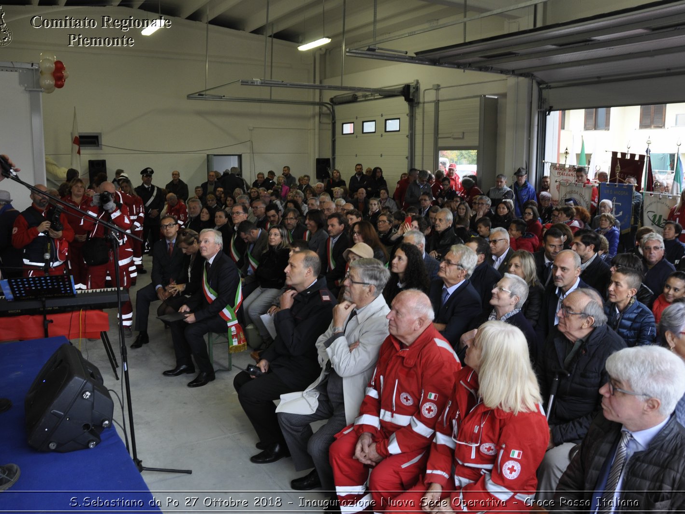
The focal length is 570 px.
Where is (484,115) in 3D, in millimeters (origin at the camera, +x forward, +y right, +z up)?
(11828, 2935, 2933)

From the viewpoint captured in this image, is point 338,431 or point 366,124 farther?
point 366,124

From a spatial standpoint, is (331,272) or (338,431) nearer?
(338,431)

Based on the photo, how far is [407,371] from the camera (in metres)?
2.85

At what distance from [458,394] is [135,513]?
149cm

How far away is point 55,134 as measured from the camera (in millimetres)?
14777

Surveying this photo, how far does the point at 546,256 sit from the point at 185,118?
45.6ft

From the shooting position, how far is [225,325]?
5118 millimetres

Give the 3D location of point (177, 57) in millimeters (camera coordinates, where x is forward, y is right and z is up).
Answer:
(16375, -4679, 5642)

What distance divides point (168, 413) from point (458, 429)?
2.73 meters

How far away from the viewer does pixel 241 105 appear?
57.5 ft

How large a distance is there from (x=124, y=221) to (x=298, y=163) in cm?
1245

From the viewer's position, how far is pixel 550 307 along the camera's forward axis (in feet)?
12.9

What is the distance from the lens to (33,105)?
7.73m

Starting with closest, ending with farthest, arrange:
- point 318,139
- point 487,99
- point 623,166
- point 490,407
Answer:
point 490,407
point 623,166
point 487,99
point 318,139

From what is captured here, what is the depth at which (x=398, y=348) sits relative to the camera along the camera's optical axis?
2971 mm

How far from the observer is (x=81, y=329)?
186 inches

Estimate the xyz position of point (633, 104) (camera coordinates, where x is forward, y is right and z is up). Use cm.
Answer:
(948, 486, 255)

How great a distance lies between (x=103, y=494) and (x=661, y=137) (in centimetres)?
1775

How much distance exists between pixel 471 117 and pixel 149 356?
9.11 metres

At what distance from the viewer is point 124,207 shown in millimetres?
7684

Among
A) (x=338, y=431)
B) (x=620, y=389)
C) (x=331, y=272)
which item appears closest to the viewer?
(x=620, y=389)

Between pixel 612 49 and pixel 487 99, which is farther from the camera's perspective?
pixel 487 99
